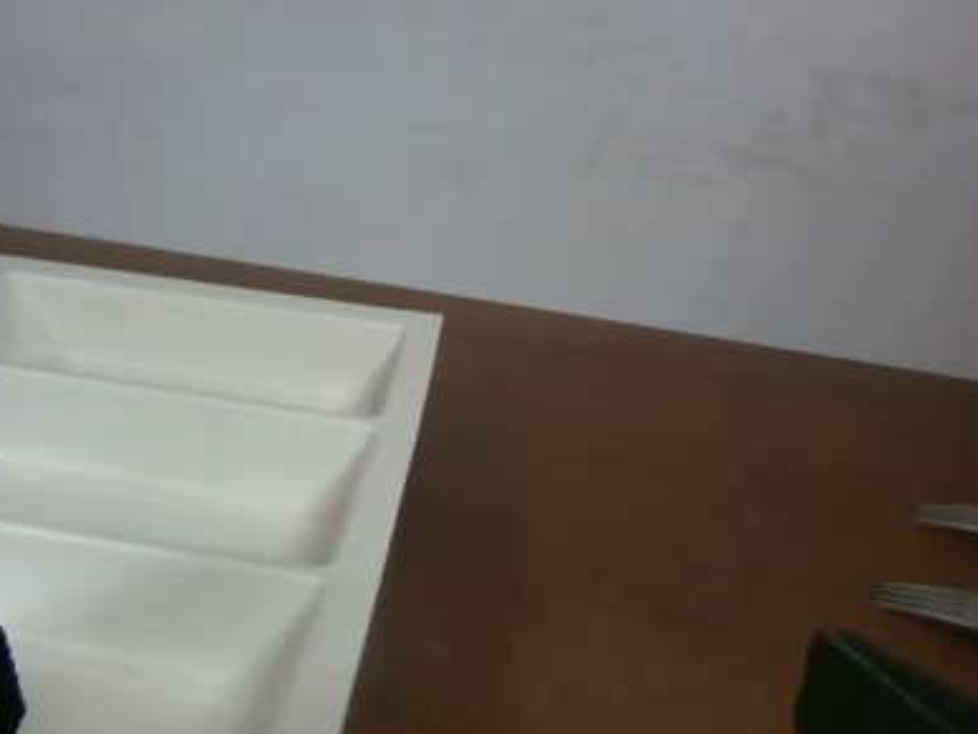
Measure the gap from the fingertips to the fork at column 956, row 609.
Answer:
36.4 cm
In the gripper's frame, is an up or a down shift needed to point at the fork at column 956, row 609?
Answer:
down
